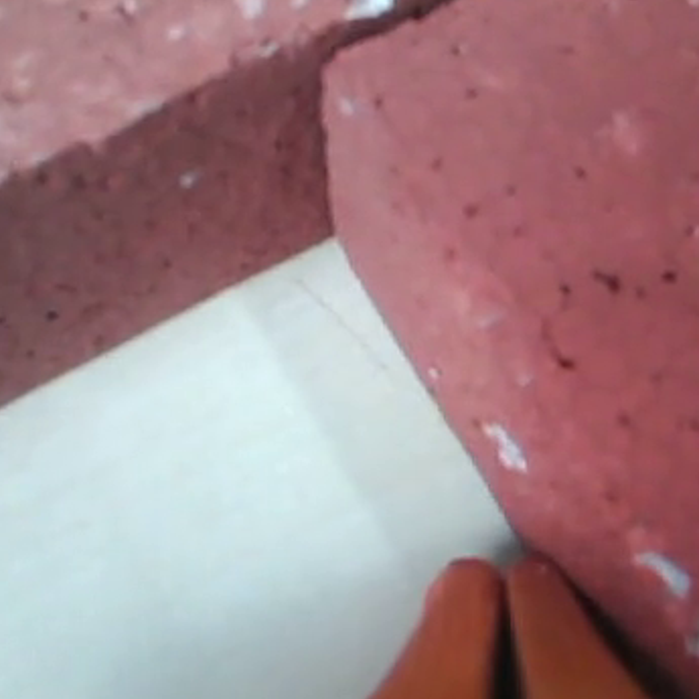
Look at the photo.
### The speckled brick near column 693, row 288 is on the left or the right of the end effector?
I'd say right.

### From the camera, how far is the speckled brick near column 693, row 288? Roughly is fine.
It's 9 cm away.

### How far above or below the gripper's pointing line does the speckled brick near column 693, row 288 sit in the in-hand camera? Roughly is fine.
Move 5 cm up.

